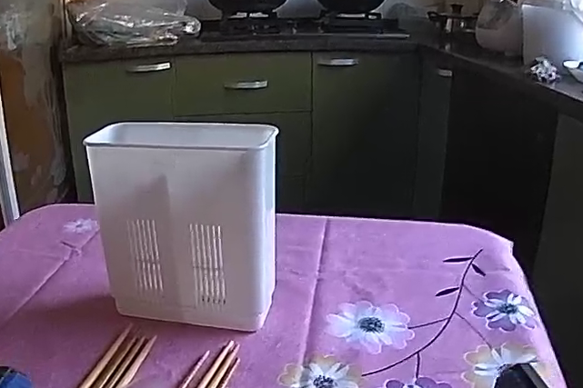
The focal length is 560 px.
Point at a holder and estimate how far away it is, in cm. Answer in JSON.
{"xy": [184, 222], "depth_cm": 42.0}
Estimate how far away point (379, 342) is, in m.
0.43
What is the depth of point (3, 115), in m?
1.34
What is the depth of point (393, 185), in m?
2.10
